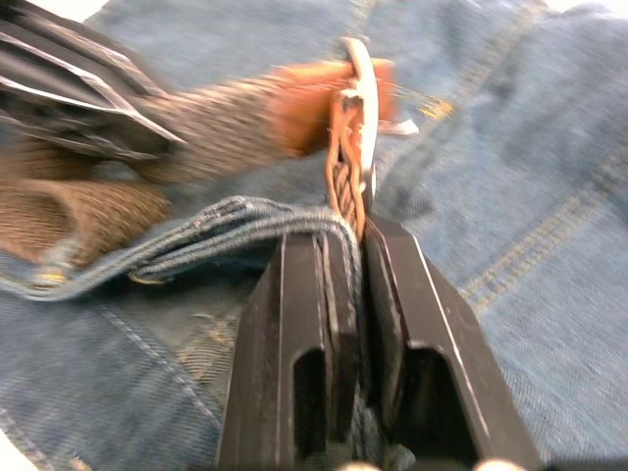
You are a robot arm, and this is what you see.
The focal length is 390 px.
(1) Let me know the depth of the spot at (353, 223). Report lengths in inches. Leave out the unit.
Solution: 3
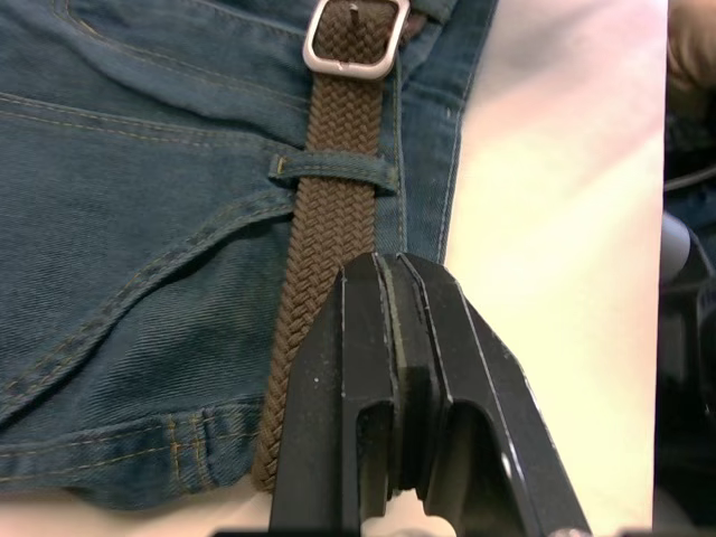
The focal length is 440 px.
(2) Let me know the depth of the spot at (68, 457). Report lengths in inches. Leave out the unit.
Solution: 4
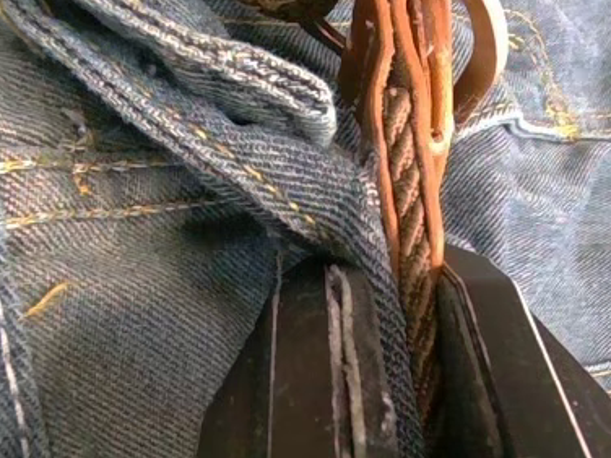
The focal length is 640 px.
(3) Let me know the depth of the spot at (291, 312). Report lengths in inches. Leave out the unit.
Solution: 3
